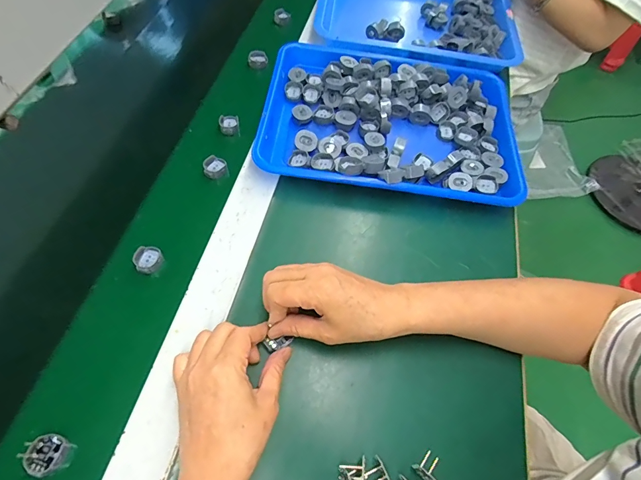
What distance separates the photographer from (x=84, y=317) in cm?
36.5

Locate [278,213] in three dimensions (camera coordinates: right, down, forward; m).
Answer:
(-0.049, -0.030, 0.434)

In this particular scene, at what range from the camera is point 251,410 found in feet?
0.93

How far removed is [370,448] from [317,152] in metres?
0.32

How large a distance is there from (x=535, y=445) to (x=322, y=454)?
29.3 centimetres

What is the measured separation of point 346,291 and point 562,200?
1.35 meters

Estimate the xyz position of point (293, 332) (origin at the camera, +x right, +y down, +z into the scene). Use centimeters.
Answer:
(-2.5, 8.5, 34.3)

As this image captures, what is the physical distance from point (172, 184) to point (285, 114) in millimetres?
178

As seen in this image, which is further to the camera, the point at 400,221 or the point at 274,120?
the point at 274,120

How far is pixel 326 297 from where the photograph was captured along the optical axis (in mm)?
311

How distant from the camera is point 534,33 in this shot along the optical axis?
70.8cm

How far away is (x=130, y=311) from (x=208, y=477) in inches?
7.71

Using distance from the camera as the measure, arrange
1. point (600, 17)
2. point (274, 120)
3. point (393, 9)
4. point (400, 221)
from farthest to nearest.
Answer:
point (393, 9) → point (600, 17) → point (274, 120) → point (400, 221)

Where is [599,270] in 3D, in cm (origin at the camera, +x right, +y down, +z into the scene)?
(102.7, 11.4, 137.0)

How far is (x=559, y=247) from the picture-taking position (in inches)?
54.98

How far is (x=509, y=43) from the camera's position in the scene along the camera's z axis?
1.946 ft

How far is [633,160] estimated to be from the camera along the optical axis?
58.60 inches

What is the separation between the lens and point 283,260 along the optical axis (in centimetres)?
40.3

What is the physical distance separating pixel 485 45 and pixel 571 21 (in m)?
0.18

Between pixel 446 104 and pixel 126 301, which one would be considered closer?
pixel 126 301

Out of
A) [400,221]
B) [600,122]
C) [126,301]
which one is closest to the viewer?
[126,301]

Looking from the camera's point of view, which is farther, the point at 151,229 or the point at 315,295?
the point at 151,229

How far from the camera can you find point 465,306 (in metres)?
0.33
